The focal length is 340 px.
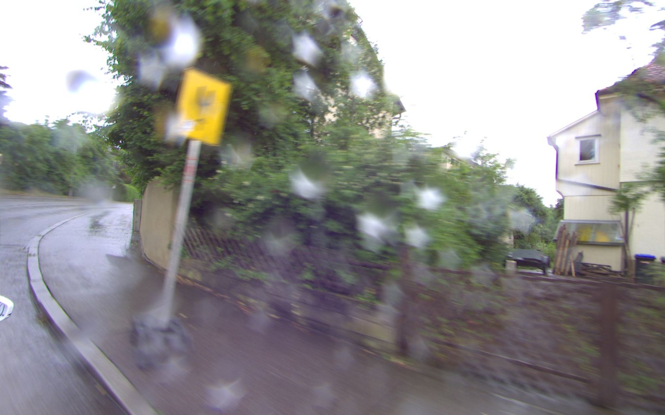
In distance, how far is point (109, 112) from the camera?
21.9 ft

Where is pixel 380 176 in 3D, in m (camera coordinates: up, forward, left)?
(0.52, 4.64, -0.63)

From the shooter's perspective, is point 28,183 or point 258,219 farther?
point 28,183

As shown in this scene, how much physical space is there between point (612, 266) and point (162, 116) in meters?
15.5

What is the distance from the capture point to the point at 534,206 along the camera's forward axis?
3270 centimetres

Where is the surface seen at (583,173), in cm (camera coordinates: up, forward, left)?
(182, 1484, -1085)

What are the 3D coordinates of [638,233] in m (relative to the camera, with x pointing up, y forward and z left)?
(-0.59, 12.54, -11.19)

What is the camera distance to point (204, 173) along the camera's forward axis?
704 centimetres

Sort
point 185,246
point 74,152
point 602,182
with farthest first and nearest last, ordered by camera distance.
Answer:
point 74,152 > point 602,182 > point 185,246

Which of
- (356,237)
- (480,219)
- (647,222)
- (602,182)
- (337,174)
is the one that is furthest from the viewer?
(602,182)

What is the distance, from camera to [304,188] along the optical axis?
5836 mm

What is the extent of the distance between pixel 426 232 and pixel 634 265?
492 inches

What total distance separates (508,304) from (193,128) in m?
6.80

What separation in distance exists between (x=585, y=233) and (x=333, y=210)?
13.2m

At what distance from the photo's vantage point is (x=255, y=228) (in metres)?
5.85

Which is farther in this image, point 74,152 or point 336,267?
point 74,152

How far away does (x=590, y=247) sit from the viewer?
522 inches

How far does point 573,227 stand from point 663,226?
281cm

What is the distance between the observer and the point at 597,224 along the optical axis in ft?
46.7

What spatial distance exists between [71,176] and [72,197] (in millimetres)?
2536

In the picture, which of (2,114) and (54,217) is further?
(2,114)

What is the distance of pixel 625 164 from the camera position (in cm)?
1289

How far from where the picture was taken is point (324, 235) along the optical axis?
5308mm
